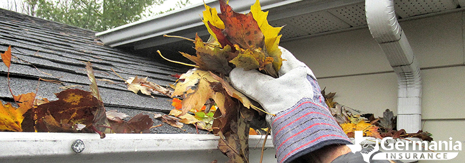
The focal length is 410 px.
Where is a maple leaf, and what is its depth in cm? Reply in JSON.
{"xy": [99, 110], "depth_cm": 68.2}
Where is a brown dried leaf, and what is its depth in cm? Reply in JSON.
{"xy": [68, 111], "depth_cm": 68.5}
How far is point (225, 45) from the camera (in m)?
0.814
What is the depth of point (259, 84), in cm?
79.3
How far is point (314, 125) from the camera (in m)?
0.714
